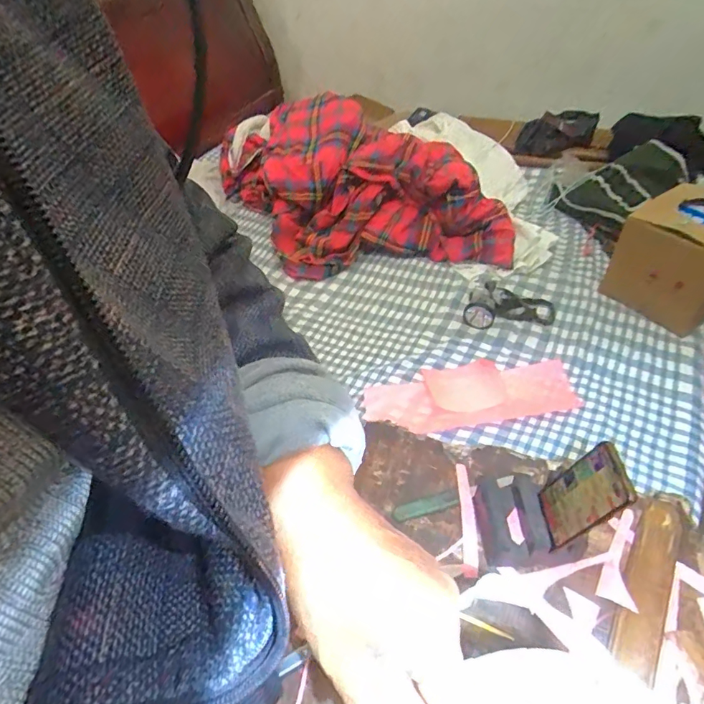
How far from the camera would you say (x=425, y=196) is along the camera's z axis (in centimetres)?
150.0

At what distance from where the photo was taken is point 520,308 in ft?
4.116

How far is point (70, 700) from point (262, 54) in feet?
8.654

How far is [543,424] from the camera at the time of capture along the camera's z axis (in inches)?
39.88

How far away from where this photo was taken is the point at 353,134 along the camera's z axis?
1.729 m

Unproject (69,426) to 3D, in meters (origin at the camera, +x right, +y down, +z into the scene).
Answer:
(-0.057, 0.015, 0.094)

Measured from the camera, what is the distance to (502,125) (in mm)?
1884

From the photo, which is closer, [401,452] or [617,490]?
[617,490]

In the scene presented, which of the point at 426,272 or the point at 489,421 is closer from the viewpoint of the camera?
the point at 489,421

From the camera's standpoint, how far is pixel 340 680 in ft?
0.765

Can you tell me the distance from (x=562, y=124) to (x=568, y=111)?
87 millimetres

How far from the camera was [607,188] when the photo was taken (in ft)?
4.826

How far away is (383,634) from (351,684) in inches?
1.18

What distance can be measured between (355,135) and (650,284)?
1.107 m

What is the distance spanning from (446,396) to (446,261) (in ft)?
1.806

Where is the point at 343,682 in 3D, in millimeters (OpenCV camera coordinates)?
(-4, 164, 233)

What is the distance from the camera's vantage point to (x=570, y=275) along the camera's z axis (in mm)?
1354

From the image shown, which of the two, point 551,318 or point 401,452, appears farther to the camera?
point 551,318

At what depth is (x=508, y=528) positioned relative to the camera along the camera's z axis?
64.2 centimetres

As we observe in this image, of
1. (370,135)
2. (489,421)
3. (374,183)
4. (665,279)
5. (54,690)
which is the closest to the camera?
(54,690)

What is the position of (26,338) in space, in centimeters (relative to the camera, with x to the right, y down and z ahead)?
(-6.2, -0.3, 9.0)

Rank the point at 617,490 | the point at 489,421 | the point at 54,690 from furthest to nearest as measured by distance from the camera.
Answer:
the point at 489,421 > the point at 617,490 > the point at 54,690

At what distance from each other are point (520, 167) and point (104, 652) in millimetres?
2064
